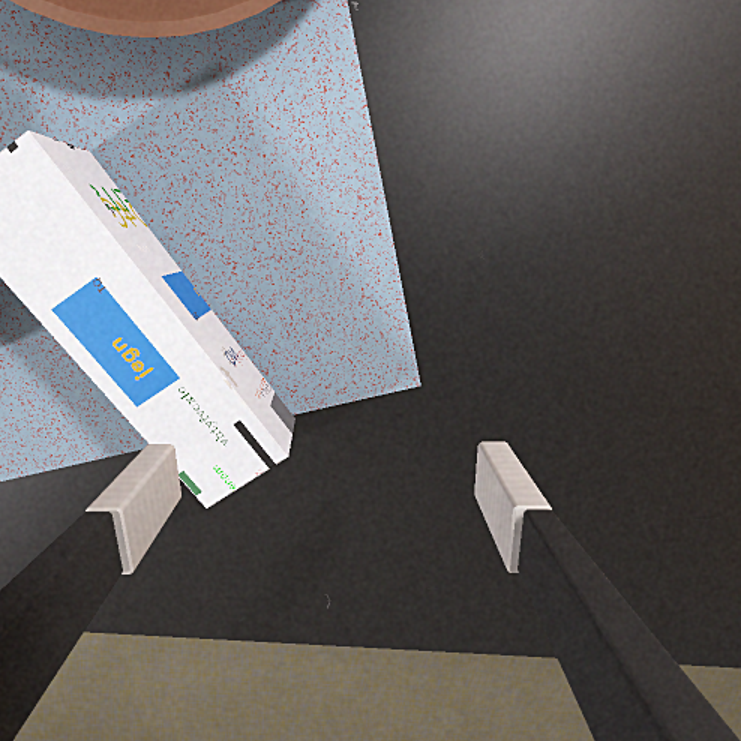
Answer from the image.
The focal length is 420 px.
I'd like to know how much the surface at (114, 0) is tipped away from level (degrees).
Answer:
39
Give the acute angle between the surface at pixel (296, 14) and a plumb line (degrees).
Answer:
90
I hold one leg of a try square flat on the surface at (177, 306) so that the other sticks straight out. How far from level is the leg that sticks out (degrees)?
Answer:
1
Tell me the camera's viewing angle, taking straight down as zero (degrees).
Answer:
19
